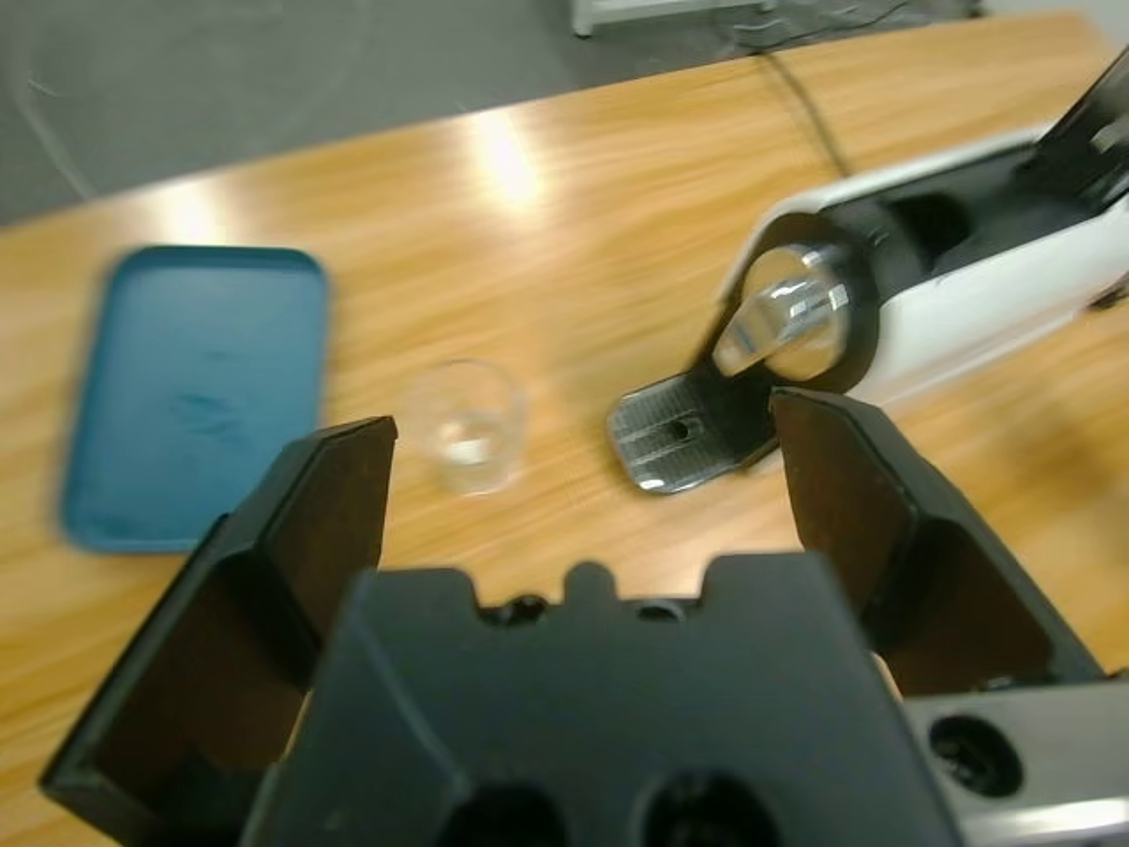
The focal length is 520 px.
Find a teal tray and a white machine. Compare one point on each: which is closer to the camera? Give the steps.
Teal tray: pixel (184, 413), depth: about 37.7 cm
White machine: pixel (988, 283), depth: about 22.7 cm
Depths: 22.7 < 37.7
Closer: white machine
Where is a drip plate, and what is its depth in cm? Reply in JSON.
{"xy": [681, 433], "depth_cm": 39.0}
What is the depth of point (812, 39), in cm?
172.5
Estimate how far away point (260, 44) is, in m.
1.433
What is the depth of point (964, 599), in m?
0.072
